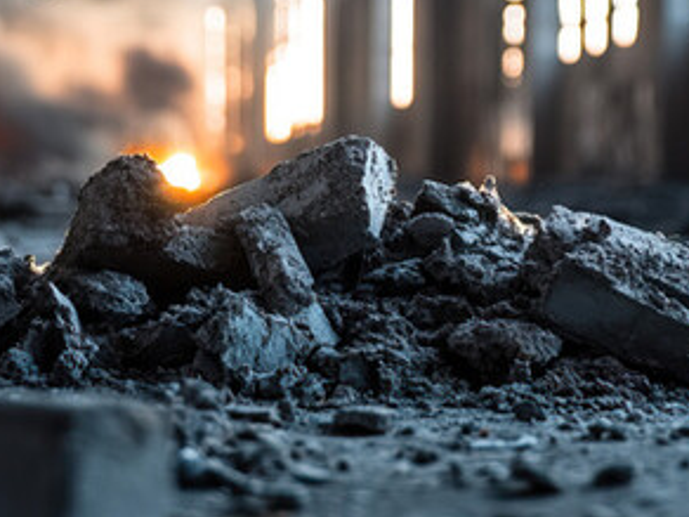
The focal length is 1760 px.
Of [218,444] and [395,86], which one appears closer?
[218,444]

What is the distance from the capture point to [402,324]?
3.90m

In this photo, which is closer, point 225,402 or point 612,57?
point 225,402

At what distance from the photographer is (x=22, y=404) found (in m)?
2.09

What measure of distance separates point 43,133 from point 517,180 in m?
12.6

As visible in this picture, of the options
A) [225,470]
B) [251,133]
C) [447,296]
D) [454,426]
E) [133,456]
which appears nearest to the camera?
[133,456]

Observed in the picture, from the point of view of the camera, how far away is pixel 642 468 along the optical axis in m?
2.82

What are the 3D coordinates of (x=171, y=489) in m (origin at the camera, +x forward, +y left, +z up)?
(2.47, 0.24, -0.33)

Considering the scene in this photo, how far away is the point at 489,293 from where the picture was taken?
4055mm

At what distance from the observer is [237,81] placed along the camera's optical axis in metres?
48.2

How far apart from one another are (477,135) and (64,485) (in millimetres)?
29305

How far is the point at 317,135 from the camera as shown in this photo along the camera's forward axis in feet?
128

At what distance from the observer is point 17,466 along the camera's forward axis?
2075 millimetres

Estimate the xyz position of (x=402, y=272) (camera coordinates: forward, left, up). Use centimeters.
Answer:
(417, -14, -3)

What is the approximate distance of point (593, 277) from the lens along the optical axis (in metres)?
3.70

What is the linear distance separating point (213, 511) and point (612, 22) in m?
23.3

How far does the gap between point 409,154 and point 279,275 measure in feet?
98.8

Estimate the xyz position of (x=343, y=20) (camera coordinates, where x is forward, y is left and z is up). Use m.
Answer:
(36.62, 0.03, 4.96)

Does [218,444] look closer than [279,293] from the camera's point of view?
Yes

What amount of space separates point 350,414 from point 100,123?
1404 inches

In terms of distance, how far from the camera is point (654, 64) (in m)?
22.5

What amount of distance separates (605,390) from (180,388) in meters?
0.87

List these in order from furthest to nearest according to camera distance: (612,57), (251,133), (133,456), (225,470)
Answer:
(251,133), (612,57), (225,470), (133,456)
